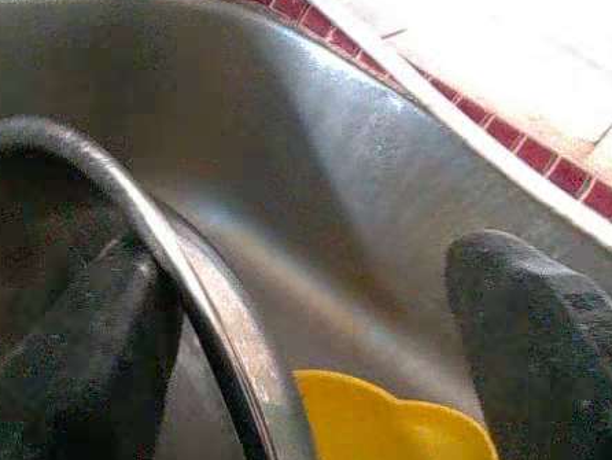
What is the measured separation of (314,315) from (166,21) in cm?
18.7

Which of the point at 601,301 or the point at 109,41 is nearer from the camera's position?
the point at 601,301

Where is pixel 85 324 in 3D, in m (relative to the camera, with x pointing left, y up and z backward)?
(0.027, -0.012, -0.065)

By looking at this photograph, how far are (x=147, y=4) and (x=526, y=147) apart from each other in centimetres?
20.5

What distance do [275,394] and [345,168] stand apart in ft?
0.793

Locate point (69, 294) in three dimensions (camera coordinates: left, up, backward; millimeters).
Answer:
(32, -9, -71)

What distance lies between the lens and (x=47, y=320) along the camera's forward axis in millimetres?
66

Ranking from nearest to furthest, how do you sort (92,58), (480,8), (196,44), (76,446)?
(76,446)
(92,58)
(196,44)
(480,8)

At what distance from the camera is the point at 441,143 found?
284 mm

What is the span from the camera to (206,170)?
32.7 centimetres

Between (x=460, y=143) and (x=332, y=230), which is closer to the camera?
(x=460, y=143)

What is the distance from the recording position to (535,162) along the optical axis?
11.33 inches

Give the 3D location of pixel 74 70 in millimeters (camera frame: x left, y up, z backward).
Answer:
(106, 73, -240)

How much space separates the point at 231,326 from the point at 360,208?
9.56 inches

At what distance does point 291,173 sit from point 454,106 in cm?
9.8

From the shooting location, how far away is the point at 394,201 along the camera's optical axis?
0.306m

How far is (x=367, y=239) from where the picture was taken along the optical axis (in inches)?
12.69

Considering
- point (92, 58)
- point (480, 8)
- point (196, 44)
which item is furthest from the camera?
point (480, 8)

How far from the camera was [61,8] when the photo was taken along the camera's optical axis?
0.215 metres

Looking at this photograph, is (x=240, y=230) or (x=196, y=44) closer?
(x=196, y=44)

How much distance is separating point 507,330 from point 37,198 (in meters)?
0.101

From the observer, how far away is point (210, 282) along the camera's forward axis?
0.081 m

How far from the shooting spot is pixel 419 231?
0.307 m
